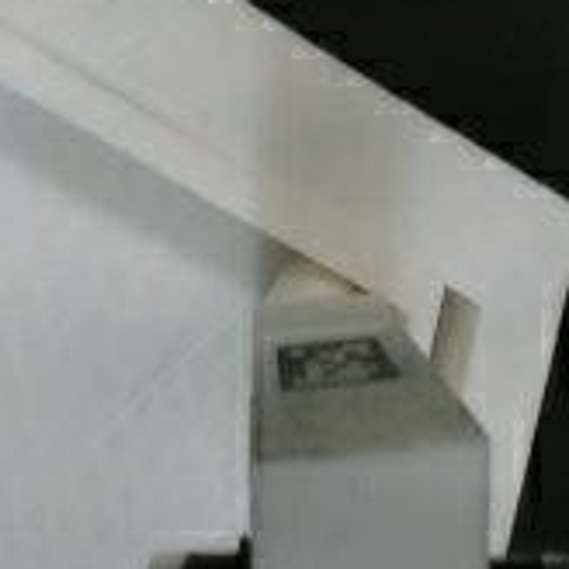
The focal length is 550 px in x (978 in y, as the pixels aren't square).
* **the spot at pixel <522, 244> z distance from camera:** 13.0 cm
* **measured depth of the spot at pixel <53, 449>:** 16.3 cm
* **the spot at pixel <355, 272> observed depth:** 13.1 cm
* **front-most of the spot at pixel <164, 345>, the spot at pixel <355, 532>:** the spot at pixel <355, 532>
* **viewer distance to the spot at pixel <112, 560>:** 16.7 cm
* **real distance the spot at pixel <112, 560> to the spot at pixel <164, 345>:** 4.1 cm
